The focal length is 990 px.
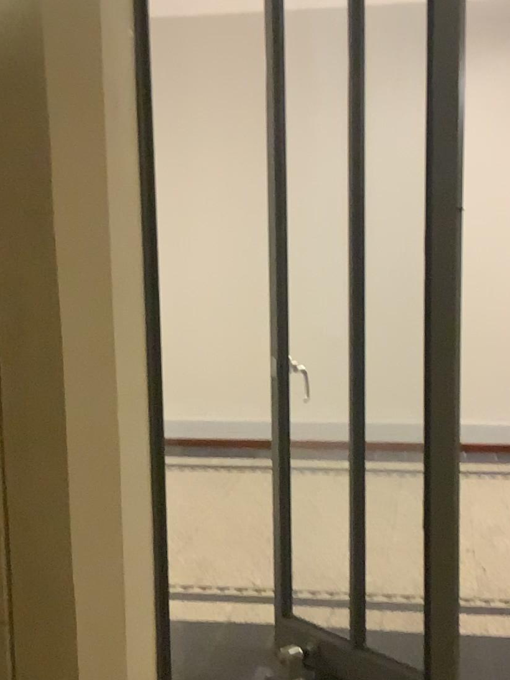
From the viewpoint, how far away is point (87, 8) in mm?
2521

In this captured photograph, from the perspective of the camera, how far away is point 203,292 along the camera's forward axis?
2.91 metres

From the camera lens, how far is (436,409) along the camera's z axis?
9.01 feet

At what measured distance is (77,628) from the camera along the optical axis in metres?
2.62

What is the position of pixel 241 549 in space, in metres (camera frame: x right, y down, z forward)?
(-0.06, 0.90, 4.24)

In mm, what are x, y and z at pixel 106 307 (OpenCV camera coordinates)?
(-389, -86, 2606)

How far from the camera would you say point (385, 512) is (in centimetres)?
411

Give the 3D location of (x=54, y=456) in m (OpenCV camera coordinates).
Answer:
(-0.52, 0.30, 2.57)

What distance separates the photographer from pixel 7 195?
251cm

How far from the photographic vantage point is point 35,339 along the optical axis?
2.53 metres

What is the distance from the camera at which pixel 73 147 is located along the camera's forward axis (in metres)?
2.54

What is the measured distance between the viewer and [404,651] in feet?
11.0

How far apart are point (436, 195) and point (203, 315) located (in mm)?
766

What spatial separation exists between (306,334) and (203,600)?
126 cm
